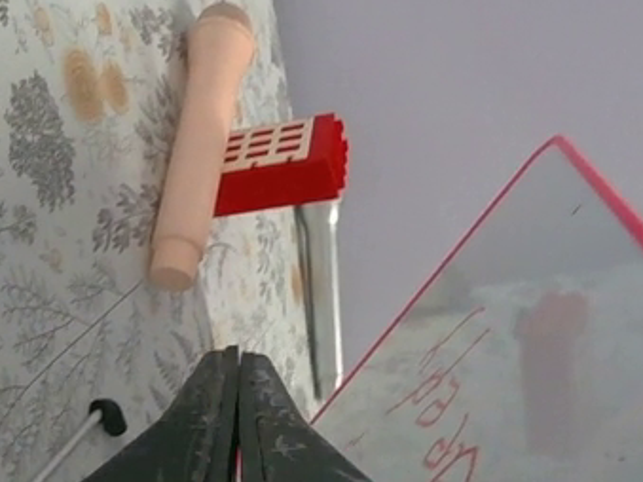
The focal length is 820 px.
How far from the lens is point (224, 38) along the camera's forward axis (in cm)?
55.6

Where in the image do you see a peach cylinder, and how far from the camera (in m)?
[203,145], 0.505 m

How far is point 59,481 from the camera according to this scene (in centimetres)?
33.4

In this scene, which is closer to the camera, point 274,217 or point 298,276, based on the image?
point 274,217

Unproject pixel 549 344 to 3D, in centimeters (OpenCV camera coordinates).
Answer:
(7.6, 3.5, 28.3)

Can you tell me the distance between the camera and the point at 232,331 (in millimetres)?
596

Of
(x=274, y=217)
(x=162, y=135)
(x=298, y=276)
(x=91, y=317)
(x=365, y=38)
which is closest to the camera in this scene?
(x=91, y=317)

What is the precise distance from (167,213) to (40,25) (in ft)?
0.437

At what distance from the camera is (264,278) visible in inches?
27.74

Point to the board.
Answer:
[615,431]

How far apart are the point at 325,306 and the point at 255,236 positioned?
17.7cm

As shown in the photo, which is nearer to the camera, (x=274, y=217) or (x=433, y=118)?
(x=274, y=217)

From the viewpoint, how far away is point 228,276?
60.1cm

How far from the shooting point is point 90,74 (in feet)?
1.379

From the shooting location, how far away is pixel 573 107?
2.884 feet

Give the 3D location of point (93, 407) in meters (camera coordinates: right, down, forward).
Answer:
(-0.106, 0.077, 0.368)

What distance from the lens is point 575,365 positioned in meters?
0.256

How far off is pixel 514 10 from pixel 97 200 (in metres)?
0.603

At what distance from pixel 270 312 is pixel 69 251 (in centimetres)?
34.8
